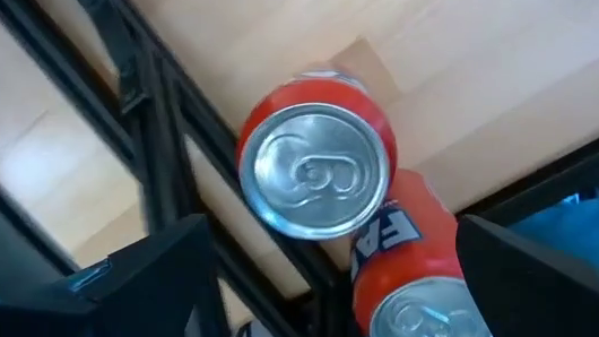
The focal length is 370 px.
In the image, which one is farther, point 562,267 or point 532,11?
point 532,11

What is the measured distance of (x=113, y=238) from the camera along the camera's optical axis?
30.7 centimetres

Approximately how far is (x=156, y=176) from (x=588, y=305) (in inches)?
6.45

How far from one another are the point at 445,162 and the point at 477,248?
176 millimetres

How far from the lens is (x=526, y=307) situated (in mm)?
77

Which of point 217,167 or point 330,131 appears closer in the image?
point 330,131

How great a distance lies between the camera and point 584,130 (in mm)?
244

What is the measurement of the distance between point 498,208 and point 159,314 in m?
0.254

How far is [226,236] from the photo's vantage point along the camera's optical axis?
28.7 centimetres

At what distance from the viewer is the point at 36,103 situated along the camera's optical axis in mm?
267

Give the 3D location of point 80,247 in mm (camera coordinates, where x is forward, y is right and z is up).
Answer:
(314, -193, -69)

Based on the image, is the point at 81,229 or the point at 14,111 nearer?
the point at 14,111

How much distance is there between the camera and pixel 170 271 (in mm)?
80

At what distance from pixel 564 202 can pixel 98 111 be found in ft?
1.079

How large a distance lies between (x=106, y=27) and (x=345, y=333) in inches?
9.47

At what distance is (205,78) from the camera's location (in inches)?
9.84

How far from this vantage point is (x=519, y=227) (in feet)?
0.890

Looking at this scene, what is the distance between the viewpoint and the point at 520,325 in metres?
0.079

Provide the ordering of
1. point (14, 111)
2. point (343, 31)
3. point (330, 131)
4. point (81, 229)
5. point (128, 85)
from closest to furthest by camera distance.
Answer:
point (330, 131), point (128, 85), point (343, 31), point (14, 111), point (81, 229)

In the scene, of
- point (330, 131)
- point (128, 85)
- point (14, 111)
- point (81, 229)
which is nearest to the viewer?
point (330, 131)

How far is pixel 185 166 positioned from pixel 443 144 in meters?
0.171

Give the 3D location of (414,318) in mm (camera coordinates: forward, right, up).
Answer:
(156, 48, -63)

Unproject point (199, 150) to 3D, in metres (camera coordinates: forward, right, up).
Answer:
(0.267, -0.074, 0.013)
